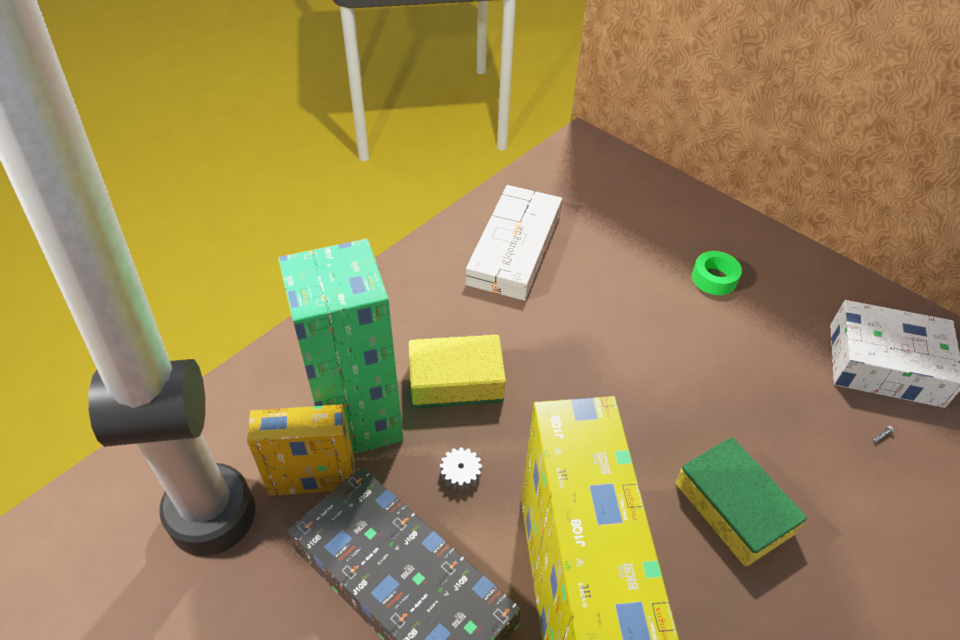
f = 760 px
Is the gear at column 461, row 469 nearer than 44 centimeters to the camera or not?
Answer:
no
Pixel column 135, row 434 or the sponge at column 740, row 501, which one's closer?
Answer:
pixel column 135, row 434
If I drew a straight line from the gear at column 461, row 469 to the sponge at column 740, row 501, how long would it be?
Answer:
24.3 centimeters
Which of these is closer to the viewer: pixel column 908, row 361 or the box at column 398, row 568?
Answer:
the box at column 398, row 568
